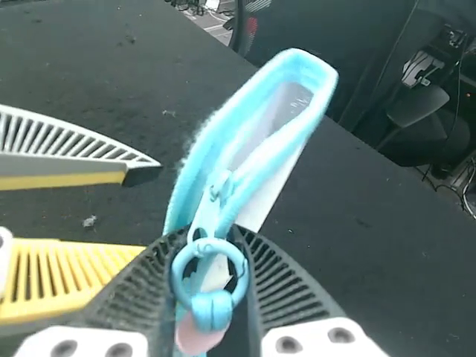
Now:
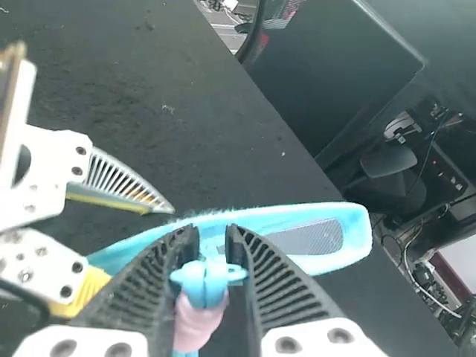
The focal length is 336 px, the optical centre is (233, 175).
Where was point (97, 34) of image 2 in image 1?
[82, 62]
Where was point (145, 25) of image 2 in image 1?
[127, 40]
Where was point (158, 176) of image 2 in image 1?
hidden
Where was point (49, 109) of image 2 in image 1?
hidden
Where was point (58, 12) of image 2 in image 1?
[41, 52]
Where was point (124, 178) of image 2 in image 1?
moved
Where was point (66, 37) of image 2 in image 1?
[54, 73]
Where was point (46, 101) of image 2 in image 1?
hidden
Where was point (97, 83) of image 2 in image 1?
[94, 107]
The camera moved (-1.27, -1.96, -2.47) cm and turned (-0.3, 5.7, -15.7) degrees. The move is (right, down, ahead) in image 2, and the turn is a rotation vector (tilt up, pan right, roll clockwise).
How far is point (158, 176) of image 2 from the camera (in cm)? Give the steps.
Same point in image 1: hidden, so can't triangulate
Depth ≈ 38.6 cm
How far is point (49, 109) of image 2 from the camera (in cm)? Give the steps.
Same point in image 1: hidden, so can't triangulate
Depth ≈ 37.0 cm
